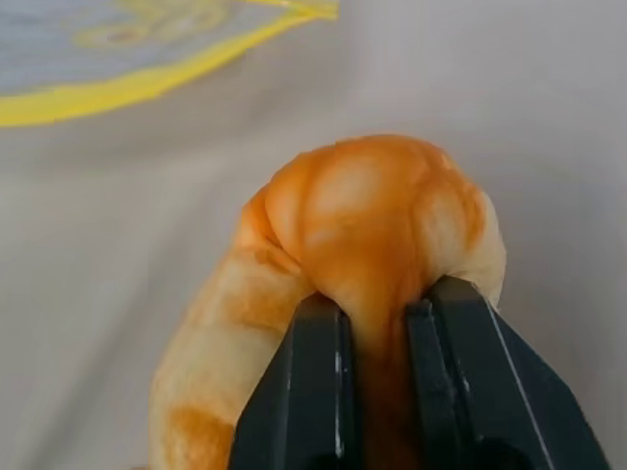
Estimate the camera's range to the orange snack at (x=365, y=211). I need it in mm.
Approx. 84 mm.
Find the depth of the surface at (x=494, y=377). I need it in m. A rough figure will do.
Approx. 0.06 m.
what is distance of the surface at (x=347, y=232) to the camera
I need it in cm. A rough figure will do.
Approx. 8 cm.
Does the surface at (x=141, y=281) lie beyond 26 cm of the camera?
No.
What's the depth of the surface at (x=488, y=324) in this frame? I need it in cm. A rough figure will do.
Approx. 7 cm.
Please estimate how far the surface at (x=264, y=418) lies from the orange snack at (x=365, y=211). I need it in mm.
Approx. 34 mm.
